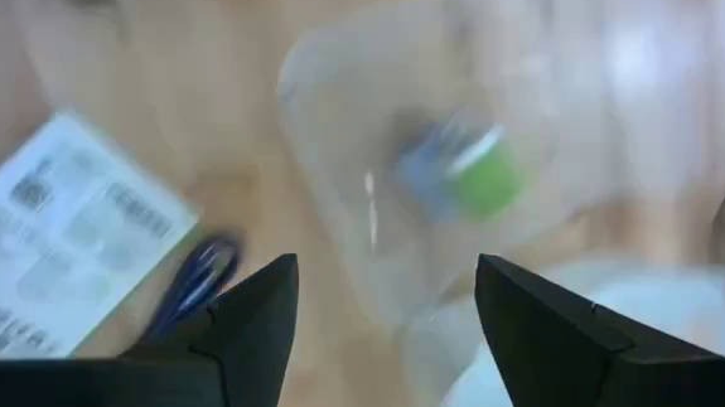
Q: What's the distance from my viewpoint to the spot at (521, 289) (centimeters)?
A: 8.3 cm
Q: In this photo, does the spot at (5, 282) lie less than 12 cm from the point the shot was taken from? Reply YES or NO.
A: NO
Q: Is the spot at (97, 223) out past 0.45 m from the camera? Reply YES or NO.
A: NO
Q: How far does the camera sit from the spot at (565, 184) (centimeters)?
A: 29.4 cm
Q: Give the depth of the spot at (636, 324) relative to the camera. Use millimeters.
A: 69 mm
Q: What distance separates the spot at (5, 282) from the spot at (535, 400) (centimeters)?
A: 24.6 cm
